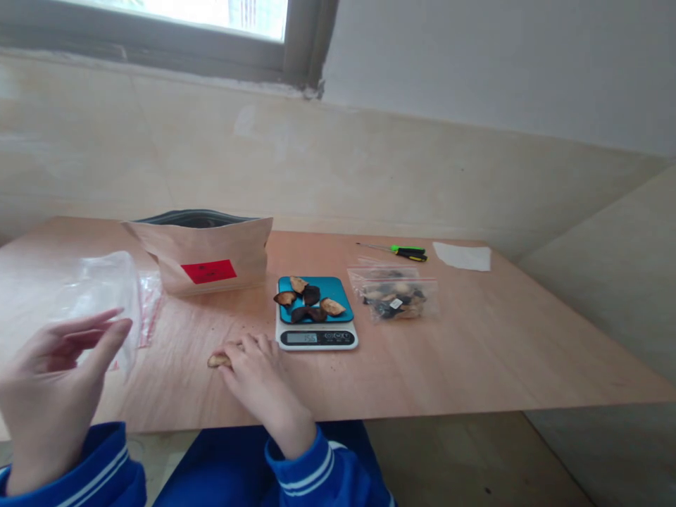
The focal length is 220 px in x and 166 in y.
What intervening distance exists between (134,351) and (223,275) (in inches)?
7.27

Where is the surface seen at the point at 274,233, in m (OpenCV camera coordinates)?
(-0.184, -0.079, 0.632)

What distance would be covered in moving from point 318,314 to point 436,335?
235mm

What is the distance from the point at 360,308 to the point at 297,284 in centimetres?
13.8

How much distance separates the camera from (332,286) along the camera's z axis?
443 mm

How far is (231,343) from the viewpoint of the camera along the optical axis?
10.95 inches

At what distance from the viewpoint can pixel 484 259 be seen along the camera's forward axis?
2.325ft

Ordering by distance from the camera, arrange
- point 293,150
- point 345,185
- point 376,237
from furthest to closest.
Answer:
point 376,237 → point 345,185 → point 293,150

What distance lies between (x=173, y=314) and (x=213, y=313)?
0.212 ft

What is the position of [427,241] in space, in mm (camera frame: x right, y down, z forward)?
(270, -49, 761)

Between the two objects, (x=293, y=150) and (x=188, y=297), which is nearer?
(x=188, y=297)

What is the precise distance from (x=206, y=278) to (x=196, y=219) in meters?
0.129

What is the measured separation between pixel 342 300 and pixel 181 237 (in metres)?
0.297

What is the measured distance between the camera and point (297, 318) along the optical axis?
1.140 feet

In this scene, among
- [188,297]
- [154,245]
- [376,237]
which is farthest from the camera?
[376,237]

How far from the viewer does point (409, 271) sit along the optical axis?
539mm

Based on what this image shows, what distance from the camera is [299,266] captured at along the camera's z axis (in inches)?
20.39

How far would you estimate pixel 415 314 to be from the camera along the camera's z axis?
0.447 m

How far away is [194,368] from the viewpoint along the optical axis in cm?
28.1

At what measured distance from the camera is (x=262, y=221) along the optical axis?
0.934 ft

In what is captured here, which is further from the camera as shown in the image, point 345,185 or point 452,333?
point 345,185

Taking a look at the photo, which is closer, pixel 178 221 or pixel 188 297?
pixel 178 221

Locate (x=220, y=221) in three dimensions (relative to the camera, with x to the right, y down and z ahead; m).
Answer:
(-0.156, -0.057, 0.279)
